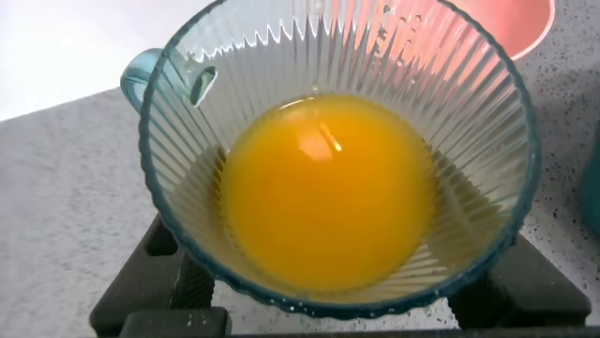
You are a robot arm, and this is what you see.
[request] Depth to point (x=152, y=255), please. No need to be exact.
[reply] Point (x=152, y=255) sits about 8cm away.
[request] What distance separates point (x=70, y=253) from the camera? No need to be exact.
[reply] Approximately 28cm.
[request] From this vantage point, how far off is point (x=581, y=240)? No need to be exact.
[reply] I'd estimate 22cm.
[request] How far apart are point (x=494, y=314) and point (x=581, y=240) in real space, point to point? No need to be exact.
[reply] Around 22cm.
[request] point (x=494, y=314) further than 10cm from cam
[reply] Nope
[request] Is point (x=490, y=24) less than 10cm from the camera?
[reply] Nope
